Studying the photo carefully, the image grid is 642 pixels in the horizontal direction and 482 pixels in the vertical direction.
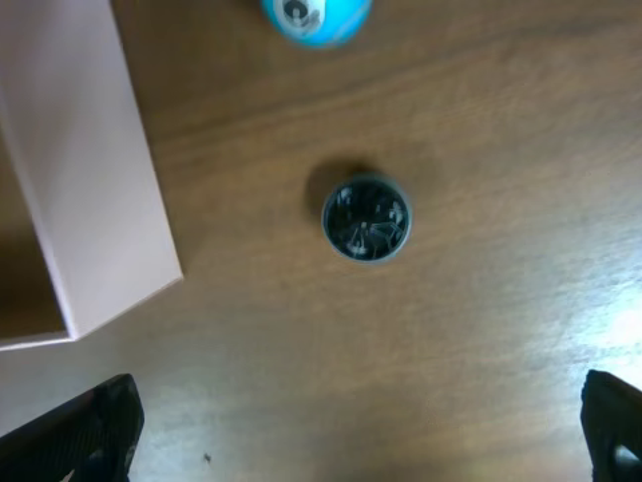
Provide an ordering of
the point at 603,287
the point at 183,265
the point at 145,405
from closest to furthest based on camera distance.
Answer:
the point at 603,287, the point at 183,265, the point at 145,405

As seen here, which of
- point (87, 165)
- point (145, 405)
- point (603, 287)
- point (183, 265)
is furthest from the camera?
point (145, 405)

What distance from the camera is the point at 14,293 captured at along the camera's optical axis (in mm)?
336

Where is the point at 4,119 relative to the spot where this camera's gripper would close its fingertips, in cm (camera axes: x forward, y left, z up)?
(9.8, 14.1, 8.6)

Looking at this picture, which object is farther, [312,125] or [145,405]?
[145,405]

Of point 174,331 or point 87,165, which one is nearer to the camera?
point 87,165

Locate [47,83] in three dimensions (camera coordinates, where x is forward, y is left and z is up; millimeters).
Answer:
(217, 132, 76)

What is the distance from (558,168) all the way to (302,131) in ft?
0.511

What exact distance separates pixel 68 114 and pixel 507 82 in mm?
238

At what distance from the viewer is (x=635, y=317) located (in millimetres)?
260

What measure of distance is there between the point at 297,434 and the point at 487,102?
26.2 cm

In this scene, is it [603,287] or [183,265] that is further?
[183,265]

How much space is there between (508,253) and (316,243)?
0.123m

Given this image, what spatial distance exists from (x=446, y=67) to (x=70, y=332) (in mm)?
242

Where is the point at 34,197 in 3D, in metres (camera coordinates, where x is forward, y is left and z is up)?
(0.199, 0.127, 0.019)

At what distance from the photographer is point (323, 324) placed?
11.74 inches

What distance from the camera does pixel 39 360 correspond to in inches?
13.70

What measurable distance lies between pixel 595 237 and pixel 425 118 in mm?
127

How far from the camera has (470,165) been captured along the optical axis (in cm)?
25.7

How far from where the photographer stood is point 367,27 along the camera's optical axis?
0.821 ft

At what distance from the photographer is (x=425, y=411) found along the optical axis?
11.81 inches

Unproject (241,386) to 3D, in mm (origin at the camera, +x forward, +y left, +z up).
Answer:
(321, 57, -106)

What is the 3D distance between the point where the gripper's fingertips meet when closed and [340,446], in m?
0.252

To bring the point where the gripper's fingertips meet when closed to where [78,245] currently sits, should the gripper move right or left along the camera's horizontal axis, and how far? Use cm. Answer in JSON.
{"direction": "left", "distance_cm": 12.4}

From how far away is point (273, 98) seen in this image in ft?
0.884

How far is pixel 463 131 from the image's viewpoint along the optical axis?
254 millimetres

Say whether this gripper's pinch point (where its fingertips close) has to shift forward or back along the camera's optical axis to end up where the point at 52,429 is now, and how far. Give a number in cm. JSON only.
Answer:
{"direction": "back", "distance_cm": 2.1}
